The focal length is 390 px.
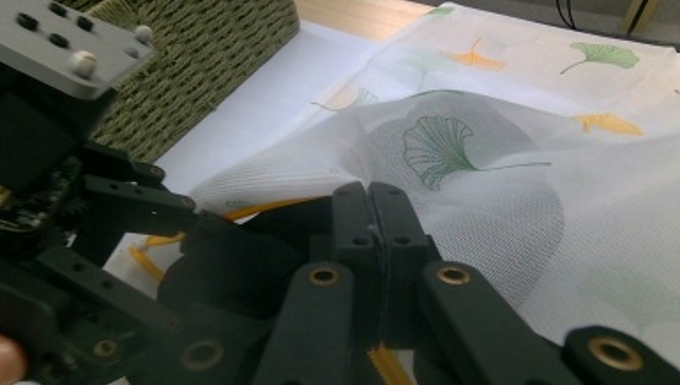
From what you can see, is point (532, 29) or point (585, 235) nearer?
point (585, 235)

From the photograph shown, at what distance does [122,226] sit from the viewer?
16.7cm

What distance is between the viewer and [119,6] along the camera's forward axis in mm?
272

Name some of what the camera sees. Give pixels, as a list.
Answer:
- mesh laundry bag [506, 193]

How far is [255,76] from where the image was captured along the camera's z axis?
384 mm

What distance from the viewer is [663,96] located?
288 mm

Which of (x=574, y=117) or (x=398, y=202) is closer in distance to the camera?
(x=398, y=202)

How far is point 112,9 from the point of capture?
10.58 inches

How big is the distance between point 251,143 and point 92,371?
0.780 ft

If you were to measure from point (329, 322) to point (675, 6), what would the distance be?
170.5cm

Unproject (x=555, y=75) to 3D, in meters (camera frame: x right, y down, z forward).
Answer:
(0.178, -0.097, 0.319)

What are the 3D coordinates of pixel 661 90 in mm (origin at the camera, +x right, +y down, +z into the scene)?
(242, -77, 291)

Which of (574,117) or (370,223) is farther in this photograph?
(574,117)

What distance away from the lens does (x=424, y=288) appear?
71 mm

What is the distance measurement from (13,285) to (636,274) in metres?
0.282

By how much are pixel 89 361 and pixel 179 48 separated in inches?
10.76

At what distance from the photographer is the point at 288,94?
360mm

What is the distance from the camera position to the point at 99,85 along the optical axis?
0.321ft
